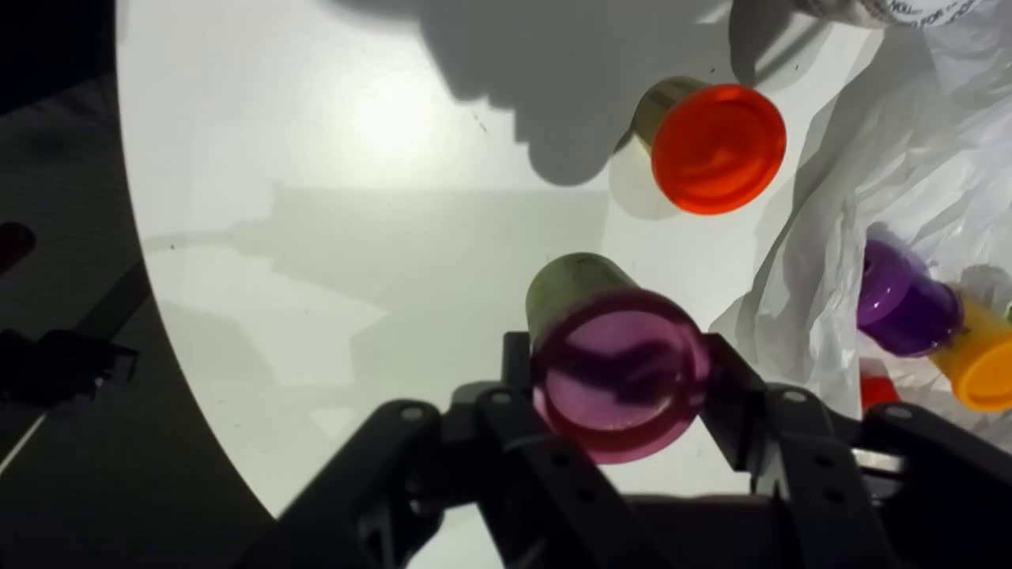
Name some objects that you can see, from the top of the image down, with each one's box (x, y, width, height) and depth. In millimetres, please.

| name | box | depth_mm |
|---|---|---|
| white plastic bag | [731, 0, 281, 450] | 227 |
| orange cup | [632, 77, 154, 138] | 228 |
| purple cup | [857, 239, 106, 118] | 296 |
| purple cup | [526, 253, 185, 211] | 155 |
| yellow cup | [930, 292, 82, 121] | 296 |

